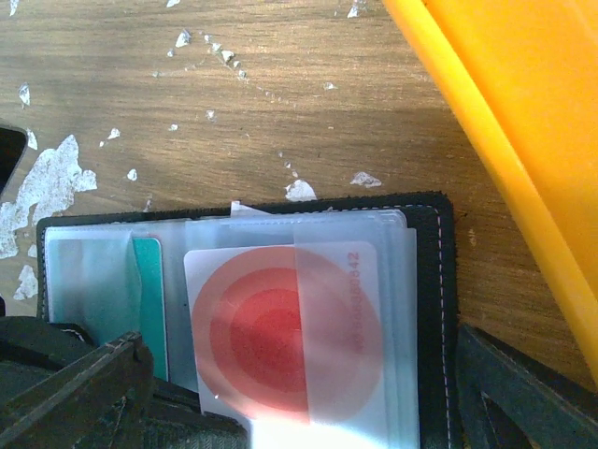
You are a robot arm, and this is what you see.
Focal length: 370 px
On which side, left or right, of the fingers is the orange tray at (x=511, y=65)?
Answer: right
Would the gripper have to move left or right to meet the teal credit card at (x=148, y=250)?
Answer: left
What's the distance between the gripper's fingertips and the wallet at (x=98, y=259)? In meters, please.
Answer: approx. 0.079 meters
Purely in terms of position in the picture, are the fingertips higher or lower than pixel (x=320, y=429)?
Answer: higher
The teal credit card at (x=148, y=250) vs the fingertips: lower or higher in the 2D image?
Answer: higher
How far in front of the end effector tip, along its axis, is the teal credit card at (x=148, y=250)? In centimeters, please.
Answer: approx. 3.0 centimeters
